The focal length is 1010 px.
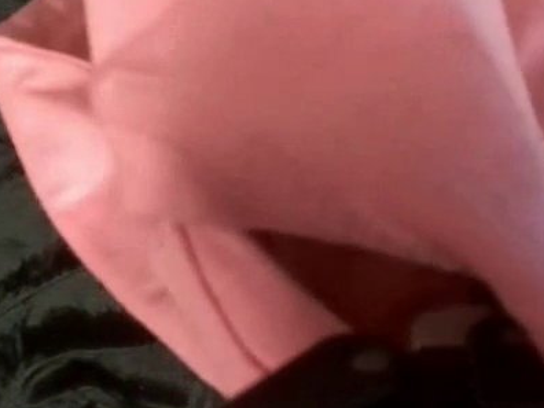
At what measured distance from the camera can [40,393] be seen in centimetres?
55.0

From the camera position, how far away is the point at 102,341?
1.754 feet

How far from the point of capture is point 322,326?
0.484 feet

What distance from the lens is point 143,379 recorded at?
0.55m

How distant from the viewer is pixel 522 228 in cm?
13.0

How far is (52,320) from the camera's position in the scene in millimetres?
532
